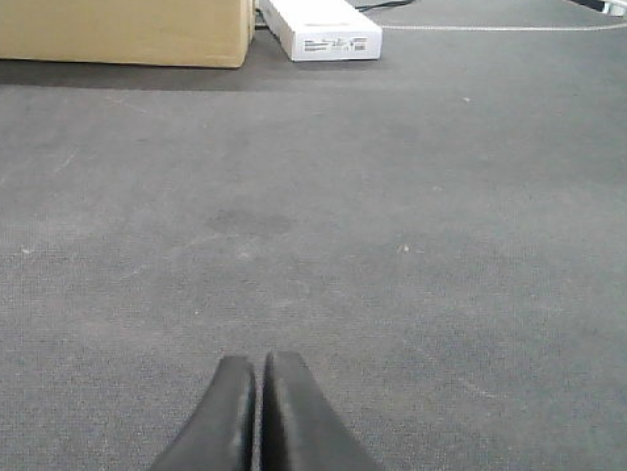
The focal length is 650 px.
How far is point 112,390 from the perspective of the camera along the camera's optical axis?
34.3cm

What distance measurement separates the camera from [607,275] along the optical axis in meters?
0.48

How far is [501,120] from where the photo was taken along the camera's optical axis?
79.0 cm

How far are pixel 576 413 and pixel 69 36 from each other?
84.6 cm

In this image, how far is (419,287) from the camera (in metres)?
0.45

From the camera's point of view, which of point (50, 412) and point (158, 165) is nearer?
point (50, 412)

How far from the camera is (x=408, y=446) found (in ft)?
1.06

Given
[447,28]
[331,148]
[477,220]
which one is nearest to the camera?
[477,220]

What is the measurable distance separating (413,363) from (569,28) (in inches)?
44.47

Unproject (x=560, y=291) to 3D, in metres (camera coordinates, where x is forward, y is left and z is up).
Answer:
(0.455, -0.165, -0.038)

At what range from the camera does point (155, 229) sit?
50.6cm

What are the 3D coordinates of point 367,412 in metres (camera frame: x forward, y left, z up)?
(0.342, -0.028, -0.092)

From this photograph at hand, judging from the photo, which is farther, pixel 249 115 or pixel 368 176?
pixel 249 115

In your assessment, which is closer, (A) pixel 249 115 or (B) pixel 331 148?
(B) pixel 331 148

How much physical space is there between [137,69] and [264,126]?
310 mm

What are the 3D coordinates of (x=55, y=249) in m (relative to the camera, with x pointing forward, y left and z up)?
(0.471, 0.191, -0.010)

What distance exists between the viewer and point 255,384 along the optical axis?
102 mm

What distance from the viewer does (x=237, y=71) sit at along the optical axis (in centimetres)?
94.9

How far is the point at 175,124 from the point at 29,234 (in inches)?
11.13

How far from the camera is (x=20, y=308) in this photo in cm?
40.3

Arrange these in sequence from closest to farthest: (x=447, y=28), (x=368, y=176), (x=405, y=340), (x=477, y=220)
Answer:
(x=405, y=340) < (x=477, y=220) < (x=368, y=176) < (x=447, y=28)

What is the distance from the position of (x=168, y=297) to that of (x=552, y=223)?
0.32 metres

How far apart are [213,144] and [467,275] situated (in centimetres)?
32.6
